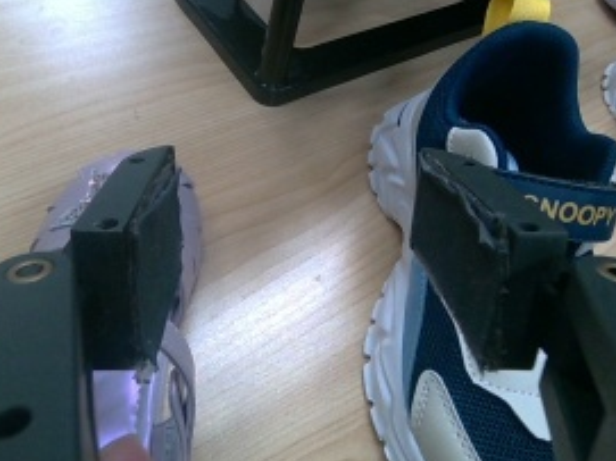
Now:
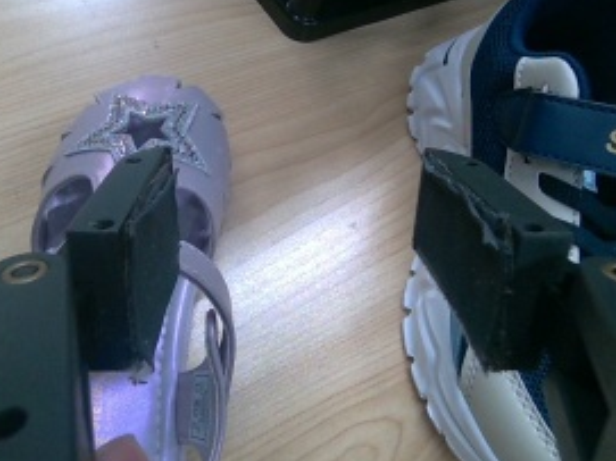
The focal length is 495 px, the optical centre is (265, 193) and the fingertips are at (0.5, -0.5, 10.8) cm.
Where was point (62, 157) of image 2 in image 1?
[47, 231]
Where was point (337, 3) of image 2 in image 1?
[301, 69]
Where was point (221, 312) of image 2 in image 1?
[182, 372]
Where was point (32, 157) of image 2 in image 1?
[22, 226]
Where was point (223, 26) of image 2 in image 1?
[198, 94]
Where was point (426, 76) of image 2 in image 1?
[383, 135]
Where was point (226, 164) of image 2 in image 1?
[196, 229]
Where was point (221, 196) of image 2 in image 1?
[191, 261]
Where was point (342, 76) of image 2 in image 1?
[307, 136]
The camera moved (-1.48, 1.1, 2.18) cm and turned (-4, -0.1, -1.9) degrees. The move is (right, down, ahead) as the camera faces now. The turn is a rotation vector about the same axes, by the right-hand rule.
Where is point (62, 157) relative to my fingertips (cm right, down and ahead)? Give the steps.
In image 1: (47, 231)
Lens distortion: small
Corrected for the turn = (47, 231) rotated by (4, 0.1, 1.9) degrees = (48, 189)
Parallax in y = 189 - 157 = 32 px
Pixels from centre = 189 - 193 = -4 px
Depth = (focal length * move down - pixels from centre * move ahead) / parallax = (495 * 1.1 - (-4) * 2.18) / 32 = (544.5 - (-8.72)) / 32 = 553.22 / 32 = 17.3 cm
Right of the camera = (x - centre x) * depth / focal length = (62 - 265) * 17.3 / 495 = -7.1 cm
Down from the camera = (y - centre y) * depth / focal length = (157 - 193) * 17.3 / 495 = -1.3 cm
Offset = (right, down, depth) - fingertips = (-7.1, -1.3, 17.3) - (0.5, -0.5, 10.8) = (-7.6, -0.8, 6.5) cm
Between the fingers? no
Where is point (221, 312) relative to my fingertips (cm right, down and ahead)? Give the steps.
In image 1: (182, 372)
Lens distortion: small
Corrected for the turn = (182, 372) rotated by (4, 0.1, 1.9) degrees = (180, 331)
Parallax in x = 180 - 221 = -41 px
Pixels from centre = 180 - 265 = -85 px
Depth = (focal length * move right - pixels from centre * move ahead) / parallax = (495 * (-1.48) - (-85) * 2.18) / (-41) = (-732.6 - (-185.3)) / (-41) = -547.3 / (-41) = 13.3 cm
Right of the camera = (x - centre x) * depth / focal length = (221 - 265) * 13.3 / 495 = -1.2 cm
Down from the camera = (y - centre y) * depth / focal length = (312 - 193) * 13.3 / 495 = 3.2 cm
Offset = (right, down, depth) - fingertips = (-1.2, 3.2, 13.3) - (0.5, -0.5, 10.8) = (-1.7, 3.7, 2.5) cm
Between the fingers? no
